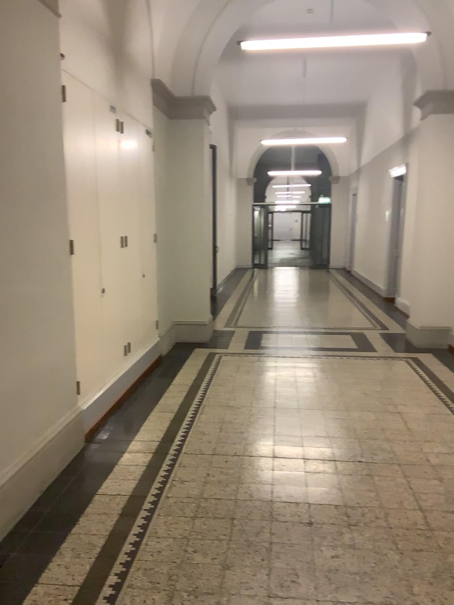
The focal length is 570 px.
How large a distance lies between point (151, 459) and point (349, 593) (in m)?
1.67

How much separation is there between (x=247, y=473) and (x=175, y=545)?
0.88 m

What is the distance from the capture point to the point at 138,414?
14.8ft

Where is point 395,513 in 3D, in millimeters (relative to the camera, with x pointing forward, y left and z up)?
(3004, -892, -1119)

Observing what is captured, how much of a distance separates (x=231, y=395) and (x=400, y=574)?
8.62ft

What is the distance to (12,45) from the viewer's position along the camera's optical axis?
9.26 feet

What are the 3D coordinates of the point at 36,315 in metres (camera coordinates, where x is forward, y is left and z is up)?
(3.17, 1.07, -0.07)

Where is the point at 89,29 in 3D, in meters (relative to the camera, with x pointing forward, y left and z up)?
(4.07, 0.98, 1.96)

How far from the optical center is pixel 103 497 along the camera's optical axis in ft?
10.4

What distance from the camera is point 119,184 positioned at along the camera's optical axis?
4781mm

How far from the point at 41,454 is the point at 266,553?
1.40m

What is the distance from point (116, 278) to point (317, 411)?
200 centimetres

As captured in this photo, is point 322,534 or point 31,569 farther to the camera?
point 322,534

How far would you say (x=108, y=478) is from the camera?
11.1 ft

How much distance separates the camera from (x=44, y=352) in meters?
3.29

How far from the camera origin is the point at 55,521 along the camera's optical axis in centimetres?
288

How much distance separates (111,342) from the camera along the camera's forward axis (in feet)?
15.3

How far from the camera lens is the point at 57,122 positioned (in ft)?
11.2

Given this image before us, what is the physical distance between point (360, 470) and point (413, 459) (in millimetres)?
414
